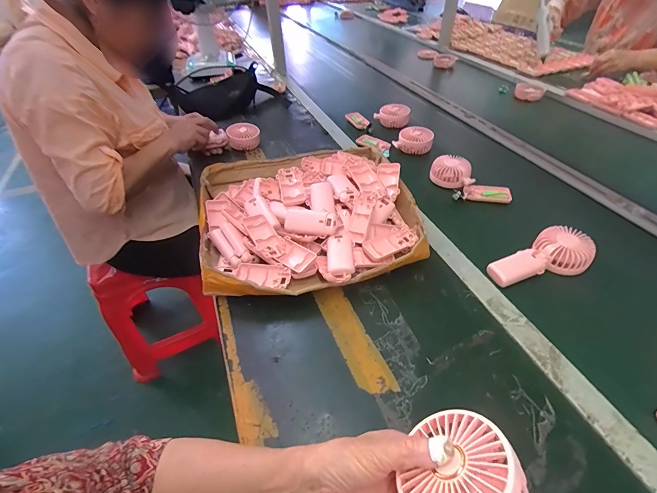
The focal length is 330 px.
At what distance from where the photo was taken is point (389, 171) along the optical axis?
691mm

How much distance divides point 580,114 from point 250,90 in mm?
1115

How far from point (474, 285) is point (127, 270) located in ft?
3.083

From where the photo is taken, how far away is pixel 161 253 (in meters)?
0.960

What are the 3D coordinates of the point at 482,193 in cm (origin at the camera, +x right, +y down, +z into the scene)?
(34.2, -11.7, 74.2)

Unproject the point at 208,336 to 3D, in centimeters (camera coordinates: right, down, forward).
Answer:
(-45.2, 34.0, 125.9)

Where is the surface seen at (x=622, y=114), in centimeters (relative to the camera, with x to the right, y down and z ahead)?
(89.3, -40.0, 101.3)

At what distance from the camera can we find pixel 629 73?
121.7 cm

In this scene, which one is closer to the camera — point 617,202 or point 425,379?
point 425,379

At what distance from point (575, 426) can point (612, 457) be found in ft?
0.137

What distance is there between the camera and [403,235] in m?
0.603

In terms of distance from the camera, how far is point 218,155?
0.955 meters

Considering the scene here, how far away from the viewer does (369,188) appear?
0.641 m

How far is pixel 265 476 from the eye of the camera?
0.906ft

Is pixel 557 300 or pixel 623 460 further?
pixel 557 300

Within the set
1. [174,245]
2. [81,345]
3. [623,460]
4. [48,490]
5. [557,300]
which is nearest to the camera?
[48,490]

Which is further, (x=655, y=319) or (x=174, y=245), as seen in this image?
(x=174, y=245)

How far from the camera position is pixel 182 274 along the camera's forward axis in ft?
3.427

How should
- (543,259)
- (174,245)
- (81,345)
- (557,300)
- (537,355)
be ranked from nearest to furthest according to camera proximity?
(537,355)
(543,259)
(557,300)
(174,245)
(81,345)

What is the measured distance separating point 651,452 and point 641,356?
0.322 metres

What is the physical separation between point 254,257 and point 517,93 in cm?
117.0

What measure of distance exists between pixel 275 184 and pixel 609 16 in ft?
5.706

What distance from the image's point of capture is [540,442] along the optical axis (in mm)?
394
